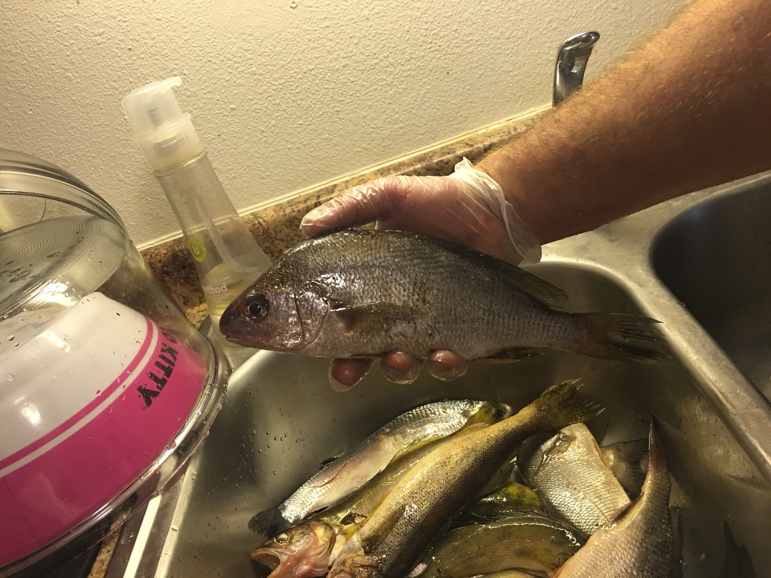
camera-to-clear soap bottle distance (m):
0.380
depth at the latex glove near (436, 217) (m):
0.372
